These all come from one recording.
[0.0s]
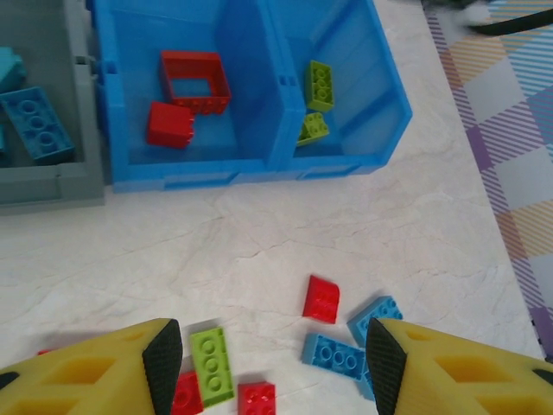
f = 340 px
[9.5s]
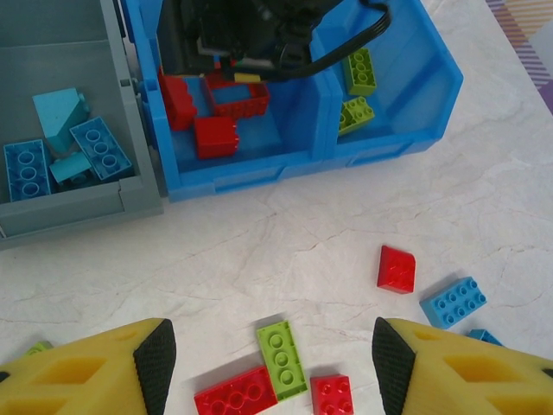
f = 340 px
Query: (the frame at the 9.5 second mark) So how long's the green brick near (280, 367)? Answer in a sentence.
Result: Taking its longest dimension, the green brick near (280, 367) measures about 2.5 inches.
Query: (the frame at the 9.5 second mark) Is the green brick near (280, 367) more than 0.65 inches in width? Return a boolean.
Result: true
